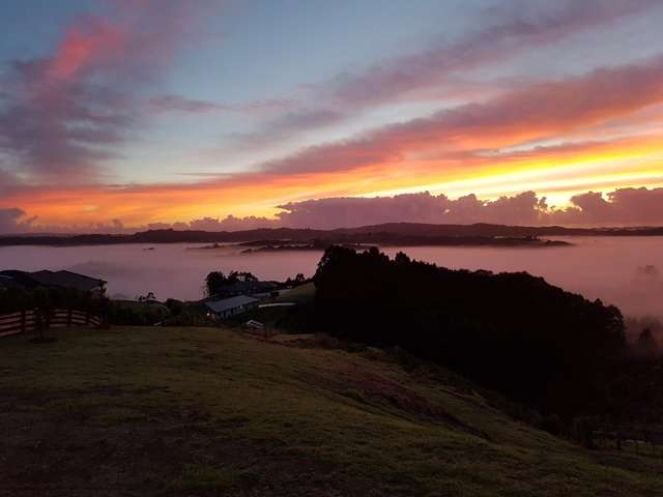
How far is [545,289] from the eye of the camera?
6888 centimetres

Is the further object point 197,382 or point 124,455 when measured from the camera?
point 197,382

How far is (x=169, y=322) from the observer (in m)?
34.8

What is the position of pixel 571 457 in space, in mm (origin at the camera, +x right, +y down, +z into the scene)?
(7504, 6532, 16203)

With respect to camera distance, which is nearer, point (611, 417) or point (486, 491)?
point (486, 491)

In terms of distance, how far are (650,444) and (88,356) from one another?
2653 centimetres

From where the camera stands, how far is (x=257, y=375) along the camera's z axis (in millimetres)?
19844

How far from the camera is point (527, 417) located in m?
26.4

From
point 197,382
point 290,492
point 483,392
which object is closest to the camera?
point 290,492

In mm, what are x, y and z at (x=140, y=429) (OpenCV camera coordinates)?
(-4582, 4334, 12414)

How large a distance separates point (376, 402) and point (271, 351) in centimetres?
835

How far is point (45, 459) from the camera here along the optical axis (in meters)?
10.8

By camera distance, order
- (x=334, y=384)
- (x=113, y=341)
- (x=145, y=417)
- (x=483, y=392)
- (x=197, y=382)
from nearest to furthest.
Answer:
1. (x=145, y=417)
2. (x=197, y=382)
3. (x=334, y=384)
4. (x=113, y=341)
5. (x=483, y=392)

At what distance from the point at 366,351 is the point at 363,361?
16.7ft

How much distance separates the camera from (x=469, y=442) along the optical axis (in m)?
12.7

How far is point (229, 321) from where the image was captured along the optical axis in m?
78.6

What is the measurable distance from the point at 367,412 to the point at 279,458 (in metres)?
6.44

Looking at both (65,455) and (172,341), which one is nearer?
(65,455)

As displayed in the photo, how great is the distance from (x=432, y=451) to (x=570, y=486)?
280 cm

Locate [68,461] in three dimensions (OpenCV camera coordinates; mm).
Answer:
(-5404, 4381, 10656)

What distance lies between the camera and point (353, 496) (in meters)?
9.07

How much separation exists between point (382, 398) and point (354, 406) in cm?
281

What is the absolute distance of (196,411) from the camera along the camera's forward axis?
13797 mm
